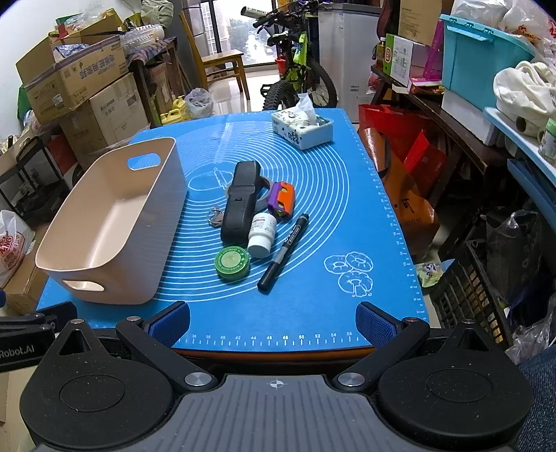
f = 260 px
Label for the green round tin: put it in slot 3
How much distance separates the camera from the green tin at (232, 261)?
Close to 36.0cm.
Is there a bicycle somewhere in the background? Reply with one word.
Yes
The object at (262, 235) — how long is it?
Around 7.0cm, longest side.
checking depth order, the empty beige bin at (115, 223) or the black case at (240, 205) nearer the camera?
Pretty sure it's the black case.
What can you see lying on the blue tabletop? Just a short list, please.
Beige bin, tissue box, black case, green round tin, dark stick-like item, white cylindrical item, orange and purple item
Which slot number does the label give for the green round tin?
The label gives slot 3.
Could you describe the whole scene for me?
A blue-topped table holds a beige bin, a tissue box and a cluster of small items, with black gripper parts in the foreground. Around it is a cluttered room with cardboard boxes, bags and storage bins. A bicycle and a wooden chair stand toward the back.
